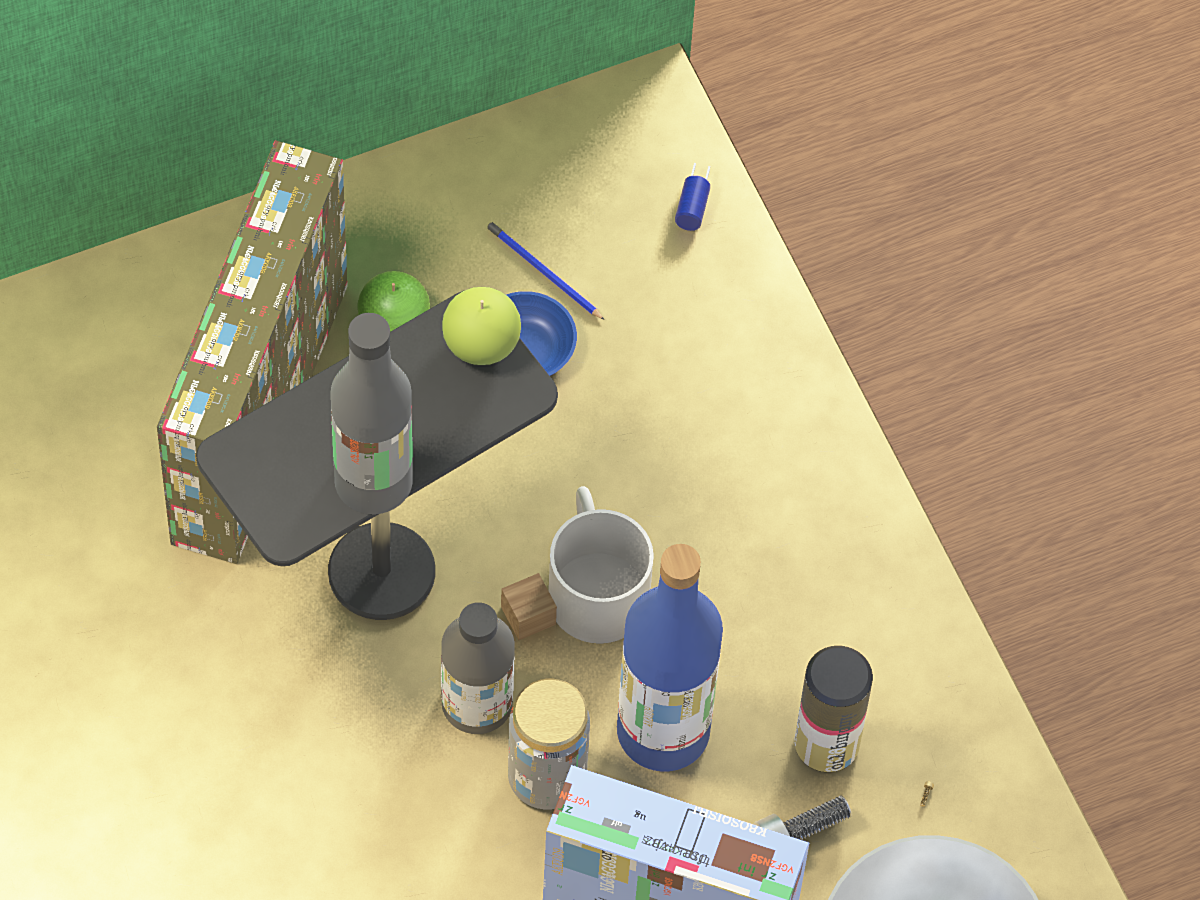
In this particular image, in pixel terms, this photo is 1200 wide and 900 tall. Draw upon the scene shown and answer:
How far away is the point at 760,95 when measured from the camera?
16.571 ft

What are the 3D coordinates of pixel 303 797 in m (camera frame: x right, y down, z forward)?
(-0.238, 0.279, 3.612)

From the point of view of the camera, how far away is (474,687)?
3564mm

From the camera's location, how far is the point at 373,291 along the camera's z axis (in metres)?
3.774

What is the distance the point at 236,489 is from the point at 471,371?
208 mm

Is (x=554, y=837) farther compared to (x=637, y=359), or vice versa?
(x=637, y=359)

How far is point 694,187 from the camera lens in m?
3.861

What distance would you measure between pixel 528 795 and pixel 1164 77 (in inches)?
70.14

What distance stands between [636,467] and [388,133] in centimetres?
38.0

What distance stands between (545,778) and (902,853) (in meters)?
0.288

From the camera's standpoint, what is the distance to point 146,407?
3775 millimetres

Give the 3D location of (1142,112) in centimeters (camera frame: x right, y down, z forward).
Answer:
(60.9, -37.9, 505.6)

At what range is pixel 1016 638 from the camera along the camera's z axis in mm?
4741

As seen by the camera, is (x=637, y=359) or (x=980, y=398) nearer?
(x=637, y=359)

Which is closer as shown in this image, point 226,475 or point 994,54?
point 226,475

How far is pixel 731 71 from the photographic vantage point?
5.065 m

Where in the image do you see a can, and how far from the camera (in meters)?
(833, 708), 3.525 meters

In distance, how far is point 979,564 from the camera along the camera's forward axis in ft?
15.685

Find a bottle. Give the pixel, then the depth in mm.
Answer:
(669, 667), 3465 mm
